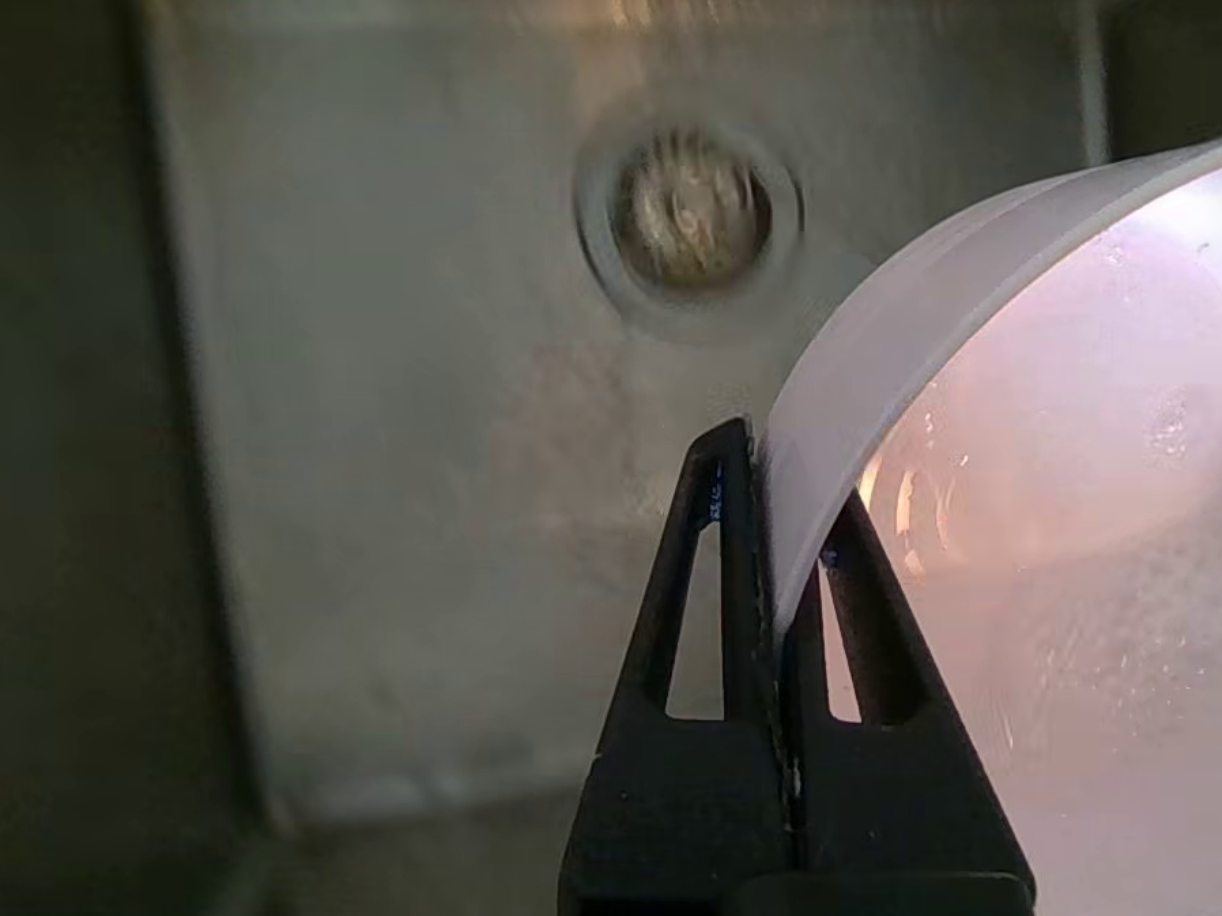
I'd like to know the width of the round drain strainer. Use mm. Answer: It's about 113 millimetres across.
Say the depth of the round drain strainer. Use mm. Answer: 434 millimetres or so.
